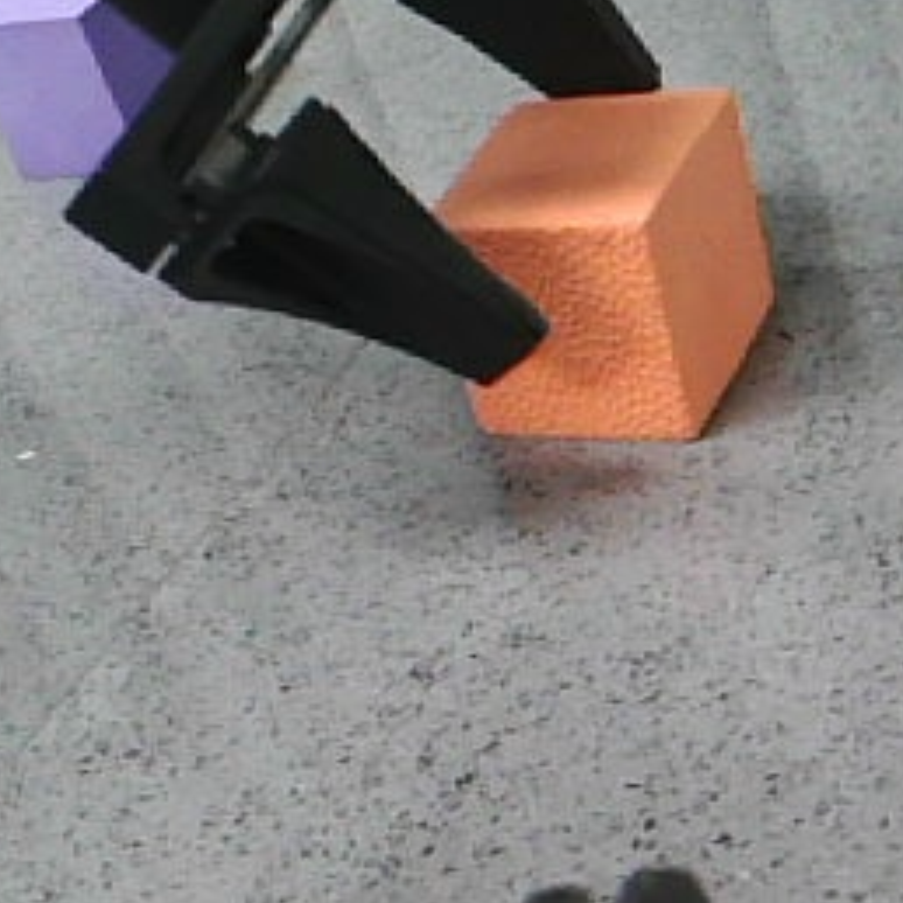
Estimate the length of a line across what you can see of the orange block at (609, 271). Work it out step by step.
Actual size ~ 8.2 cm
Edges: (592, 100), (626, 438)
Size in the image = sqrt((626 - 592)**2 + (438 - 100)**2) = 340 px
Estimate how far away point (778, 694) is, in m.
0.333
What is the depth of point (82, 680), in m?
0.389
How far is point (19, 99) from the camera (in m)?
0.600
